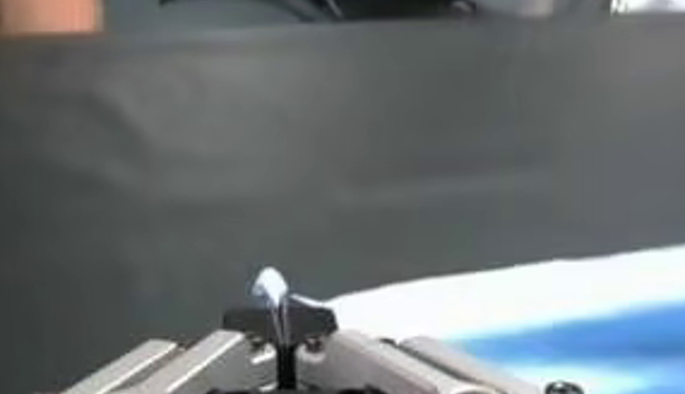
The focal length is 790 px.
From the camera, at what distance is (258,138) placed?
18.29 inches

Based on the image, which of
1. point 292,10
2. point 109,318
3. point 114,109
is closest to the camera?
point 109,318

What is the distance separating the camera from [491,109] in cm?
52.4

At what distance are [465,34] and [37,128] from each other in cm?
32.7

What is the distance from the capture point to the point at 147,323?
1.118 ft

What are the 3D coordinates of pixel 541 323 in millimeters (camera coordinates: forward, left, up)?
(367, -87, -55)

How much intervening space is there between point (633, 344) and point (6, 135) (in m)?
0.341

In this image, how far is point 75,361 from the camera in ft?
1.046

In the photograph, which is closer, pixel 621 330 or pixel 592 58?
pixel 621 330

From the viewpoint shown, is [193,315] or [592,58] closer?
[193,315]

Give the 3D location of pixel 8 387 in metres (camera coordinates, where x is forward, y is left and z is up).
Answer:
(0.305, 0.132, -0.075)

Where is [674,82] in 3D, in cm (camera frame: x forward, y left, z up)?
(58.1, -23.2, 8.2)

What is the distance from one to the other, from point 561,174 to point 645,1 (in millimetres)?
1995

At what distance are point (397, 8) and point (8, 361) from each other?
2356 mm

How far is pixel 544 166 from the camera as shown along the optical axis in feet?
1.564

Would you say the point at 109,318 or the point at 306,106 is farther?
the point at 306,106

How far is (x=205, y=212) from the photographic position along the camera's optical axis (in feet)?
1.331

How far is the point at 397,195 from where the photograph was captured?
0.437m

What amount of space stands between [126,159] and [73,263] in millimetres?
87

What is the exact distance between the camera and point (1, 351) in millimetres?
318

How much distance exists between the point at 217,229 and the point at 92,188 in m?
0.073

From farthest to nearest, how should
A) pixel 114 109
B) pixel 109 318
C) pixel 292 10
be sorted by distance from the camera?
pixel 292 10 → pixel 114 109 → pixel 109 318

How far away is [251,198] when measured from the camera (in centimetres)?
41.9
